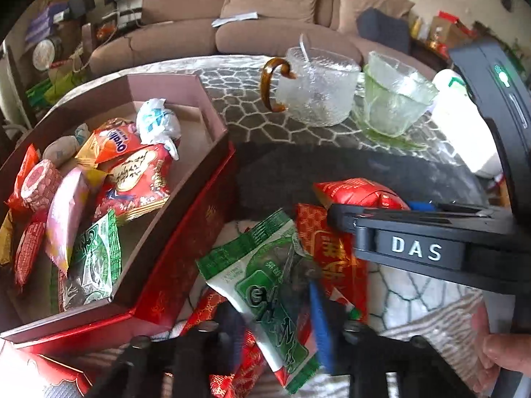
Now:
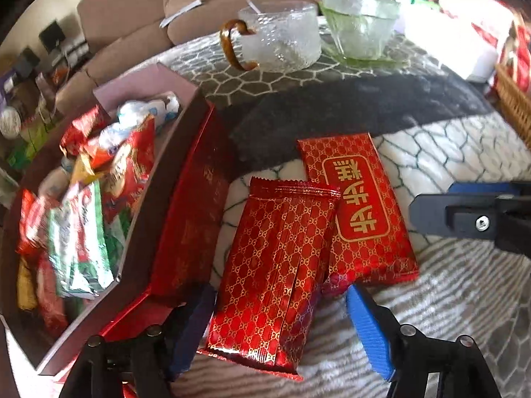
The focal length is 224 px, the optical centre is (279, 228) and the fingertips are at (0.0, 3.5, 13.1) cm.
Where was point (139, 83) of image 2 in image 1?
[175, 88]
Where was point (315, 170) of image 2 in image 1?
[304, 239]
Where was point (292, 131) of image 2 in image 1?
[296, 189]
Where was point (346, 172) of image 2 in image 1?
[332, 249]
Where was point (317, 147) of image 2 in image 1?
[314, 217]
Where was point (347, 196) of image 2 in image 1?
[326, 271]
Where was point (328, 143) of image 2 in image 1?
[324, 216]
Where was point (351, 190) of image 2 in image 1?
[330, 267]
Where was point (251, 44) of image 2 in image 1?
[287, 86]
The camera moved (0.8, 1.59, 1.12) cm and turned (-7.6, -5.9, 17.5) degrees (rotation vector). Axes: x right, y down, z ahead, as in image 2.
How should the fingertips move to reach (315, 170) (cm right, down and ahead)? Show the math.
In image 1: (304, 239)
Lens distortion: small
Without the rotation = (304, 239) rotated by (7.6, 5.9, -17.5) degrees = (325, 198)
Shift in y = 198 − 170 = 28 px
Pixels from centre = 198 − 228 = -30 px
Depth = (focal length × move down − pixels from centre × move ahead) ÷ shift = (224 × 1.59 − (-30) × 1.12) ÷ 28 = (356.16 − (-33.6)) ÷ 28 = 389.76 ÷ 28 = 13.9 cm
Right of the camera = (x − centre x) × depth ÷ focal length = (315 − 279) × 13.9 ÷ 224 = 2.2 cm
Down from the camera = (y − centre y) × depth ÷ focal length = (170 − 228) × 13.9 ÷ 224 = -3.6 cm
From the fingertips = (right, down, depth) − fingertips = (2.2, -3.6, 13.9) − (0.0, 3.5, 13.1) = (2.2, -7.1, 0.8) cm
Would closing now pinch that exact spot? no
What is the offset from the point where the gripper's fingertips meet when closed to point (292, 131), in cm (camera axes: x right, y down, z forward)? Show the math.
In image 1: (296, 189)
Lens distortion: too large to triangulate
Estimated depth ≈ 16.1 cm
Right of the camera ≈ 1.0 cm
Down from the camera ≈ -7.5 cm
From the fingertips = (right, down, depth) − fingertips = (1.0, -7.5, 16.1) − (0.0, 3.5, 13.1) = (1.0, -11.0, 3.0) cm
Would closing now pinch that exact spot? no
